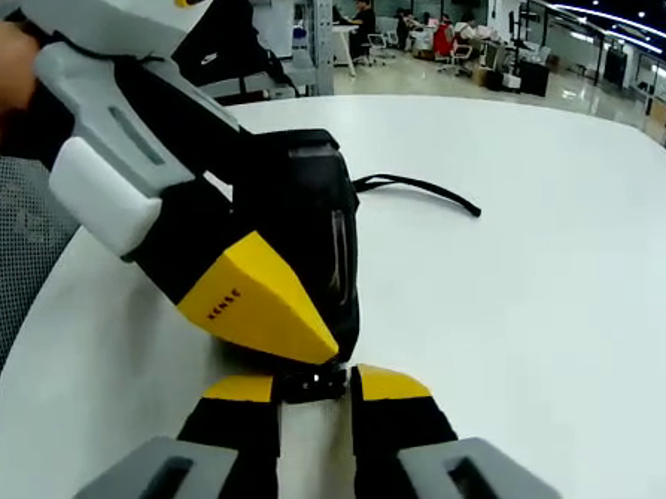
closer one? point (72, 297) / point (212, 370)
point (212, 370)
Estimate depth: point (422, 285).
171 mm
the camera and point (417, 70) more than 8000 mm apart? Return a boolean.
false
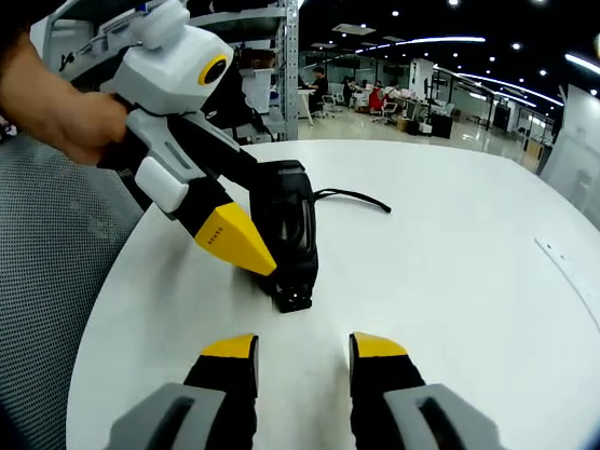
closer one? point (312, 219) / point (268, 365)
point (268, 365)
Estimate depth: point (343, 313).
157 mm
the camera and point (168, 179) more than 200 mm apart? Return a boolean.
false
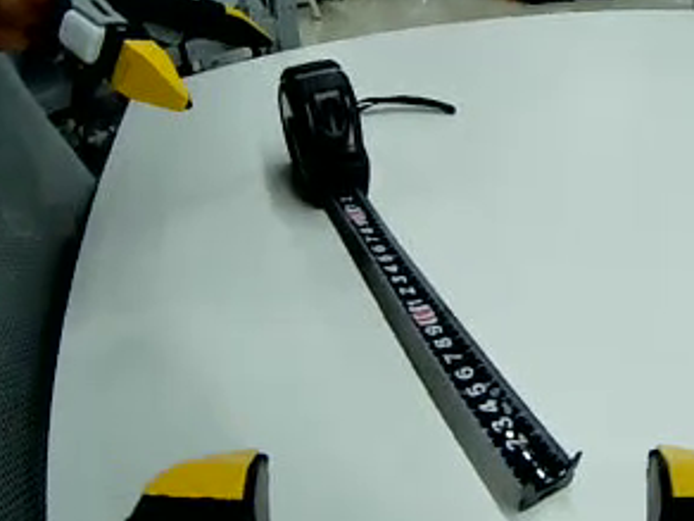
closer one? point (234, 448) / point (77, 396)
point (234, 448)
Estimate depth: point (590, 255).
260 mm
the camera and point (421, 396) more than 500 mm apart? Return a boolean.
false
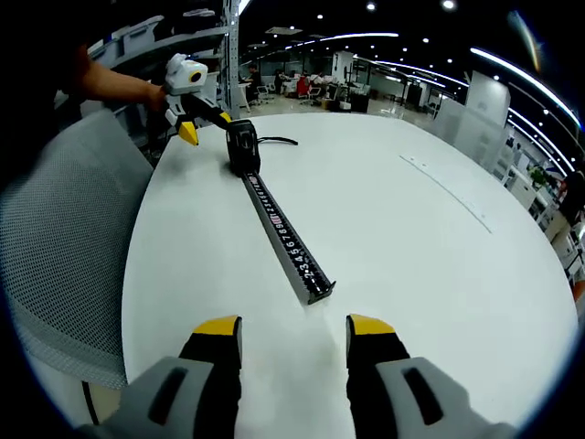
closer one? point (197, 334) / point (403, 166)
point (197, 334)
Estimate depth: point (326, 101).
3877 mm
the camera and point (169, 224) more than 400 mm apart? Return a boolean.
false
